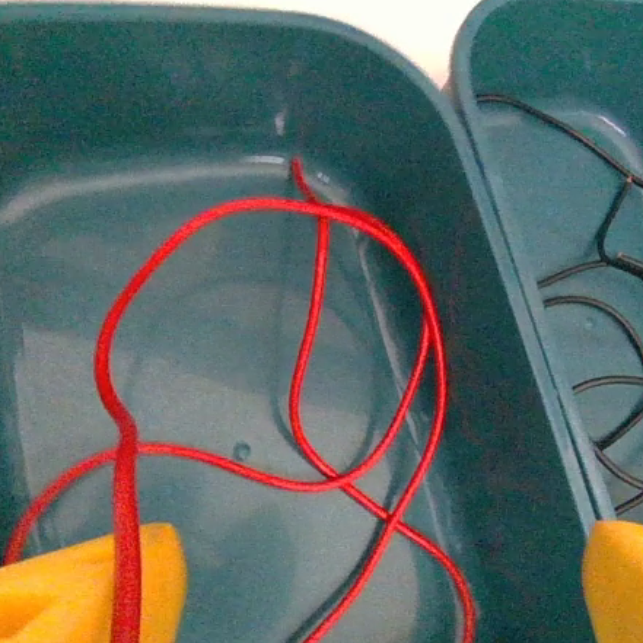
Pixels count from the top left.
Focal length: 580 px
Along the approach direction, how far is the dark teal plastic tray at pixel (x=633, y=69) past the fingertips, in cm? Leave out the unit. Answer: 22.8
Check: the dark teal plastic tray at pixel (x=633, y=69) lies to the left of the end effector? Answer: no
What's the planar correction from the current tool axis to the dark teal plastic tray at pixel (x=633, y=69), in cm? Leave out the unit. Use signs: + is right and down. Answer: (11.9, -7.1)
